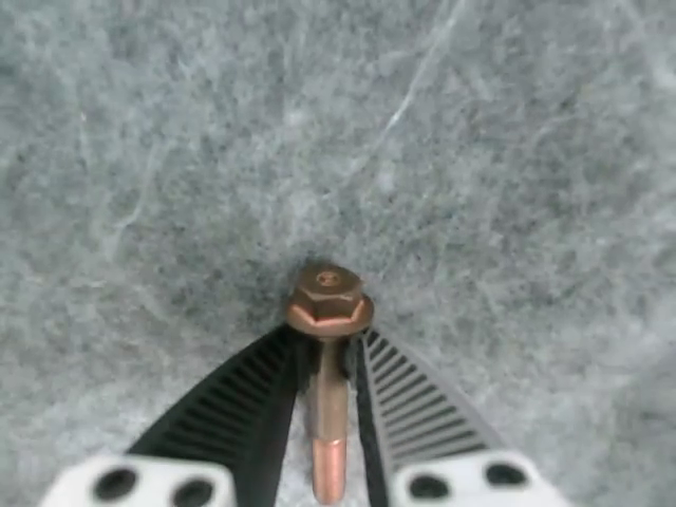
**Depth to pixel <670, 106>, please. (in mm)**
105 mm.

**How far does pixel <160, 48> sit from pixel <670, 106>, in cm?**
11.2 cm.

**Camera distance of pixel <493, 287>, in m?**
0.125 m.

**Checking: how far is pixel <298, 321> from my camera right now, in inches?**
4.5 in.

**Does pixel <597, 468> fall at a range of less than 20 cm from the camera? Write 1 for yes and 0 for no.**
1

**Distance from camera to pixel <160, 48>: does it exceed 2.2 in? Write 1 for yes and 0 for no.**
1

